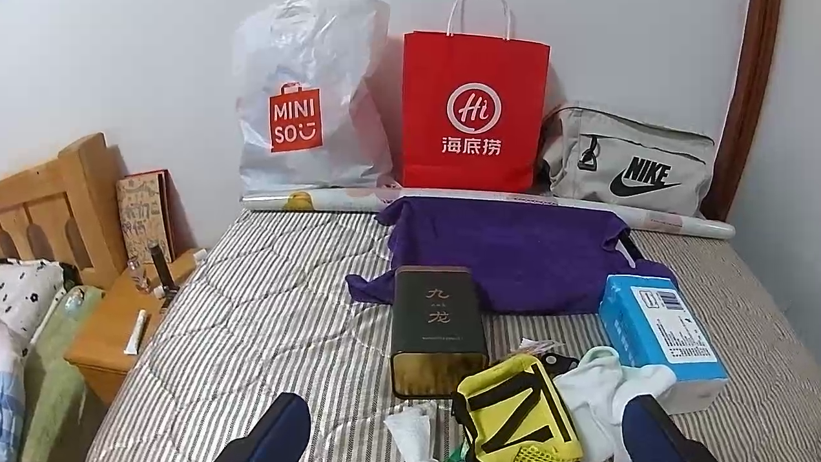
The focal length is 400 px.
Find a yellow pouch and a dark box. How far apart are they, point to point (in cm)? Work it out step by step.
Yellow pouch: pixel (510, 410), depth: about 29.1 cm
Dark box: pixel (438, 346), depth: about 31.5 cm
Gap across the image: about 7.2 cm
Depth gap = 31.5 - 29.1 = 2.4 cm
Distance = sqrt(gap across the image^2 + depth gap^2) = sqrt(7.2^2 + 2.4^2) = 7.6 cm
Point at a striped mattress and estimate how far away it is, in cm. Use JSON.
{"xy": [266, 320], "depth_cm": 40.1}
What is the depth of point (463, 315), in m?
0.346
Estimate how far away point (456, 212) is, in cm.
57.9
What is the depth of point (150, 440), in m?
0.259
